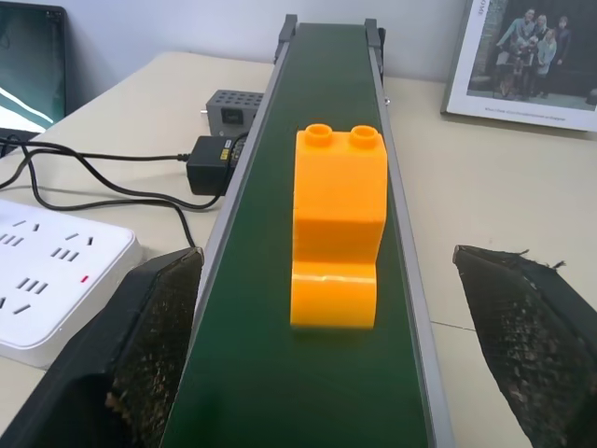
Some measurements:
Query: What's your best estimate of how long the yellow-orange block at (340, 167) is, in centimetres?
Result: 6.8 cm.
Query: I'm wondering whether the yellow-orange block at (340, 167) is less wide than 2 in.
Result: Yes.
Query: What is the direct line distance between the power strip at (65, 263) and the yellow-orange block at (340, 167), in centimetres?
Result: 19.2 cm.
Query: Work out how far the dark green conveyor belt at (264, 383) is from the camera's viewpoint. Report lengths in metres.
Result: 0.120 m.
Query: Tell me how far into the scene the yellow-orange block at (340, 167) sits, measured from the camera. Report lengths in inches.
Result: 4.6 in.
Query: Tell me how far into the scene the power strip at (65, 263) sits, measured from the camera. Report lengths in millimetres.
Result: 222 mm.
